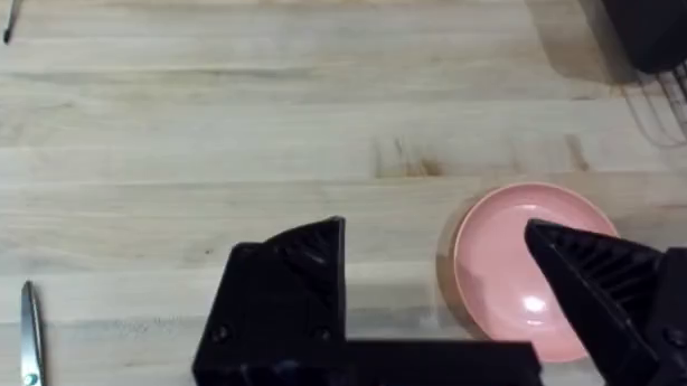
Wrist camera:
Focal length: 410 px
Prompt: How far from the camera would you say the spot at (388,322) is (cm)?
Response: Approximately 40.5cm.

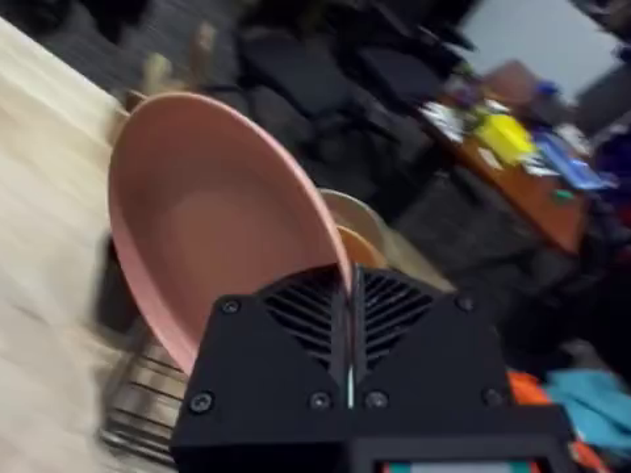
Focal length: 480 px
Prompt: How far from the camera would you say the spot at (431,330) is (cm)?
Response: Approximately 14.5cm.

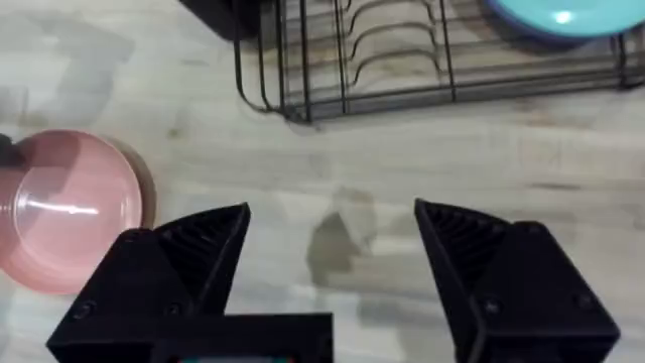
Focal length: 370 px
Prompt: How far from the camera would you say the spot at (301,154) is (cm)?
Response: Approximately 39.5cm.

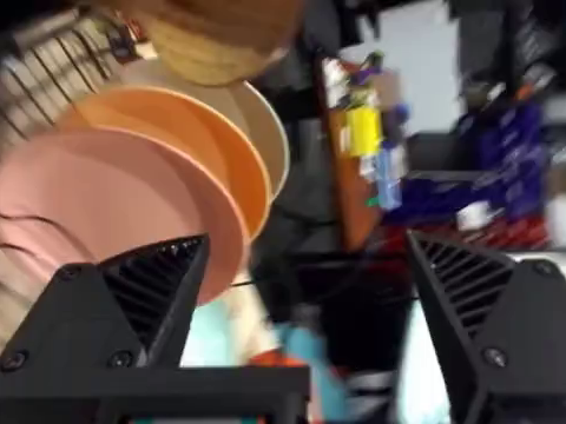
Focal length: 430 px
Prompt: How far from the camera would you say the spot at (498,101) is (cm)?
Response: Approximately 328.4cm.

